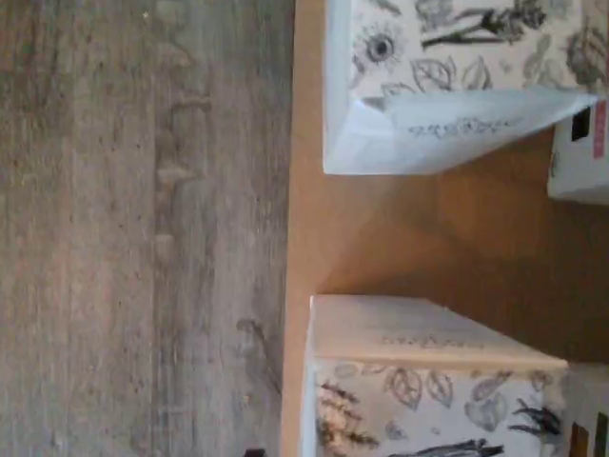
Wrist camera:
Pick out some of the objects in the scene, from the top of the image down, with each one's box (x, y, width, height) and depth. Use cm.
- white floral print box: [324, 0, 284, 174], 13.9 cm
- white box: [548, 101, 61, 104], 28.2 cm
- white floral print box: [301, 295, 266, 162], 13.8 cm

